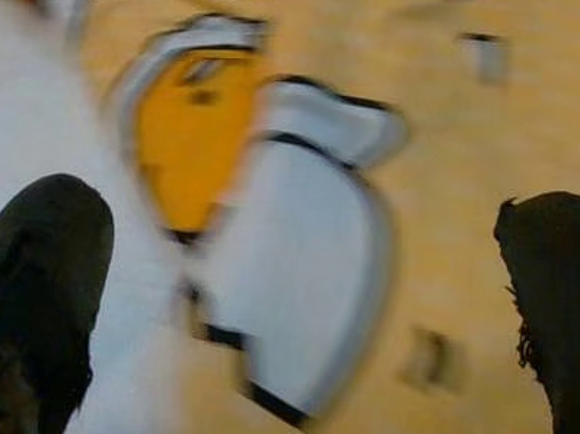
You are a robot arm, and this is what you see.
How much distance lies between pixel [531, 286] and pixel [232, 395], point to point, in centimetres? About 15.2 cm.
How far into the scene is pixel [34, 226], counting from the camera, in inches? 3.1 in, roughly.
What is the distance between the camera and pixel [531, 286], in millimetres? About 97 mm from the camera.
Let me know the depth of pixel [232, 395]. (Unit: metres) 0.226 m, roughly.
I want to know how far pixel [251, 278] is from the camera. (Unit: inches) That's 9.3 in.
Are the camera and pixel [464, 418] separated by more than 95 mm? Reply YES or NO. YES.
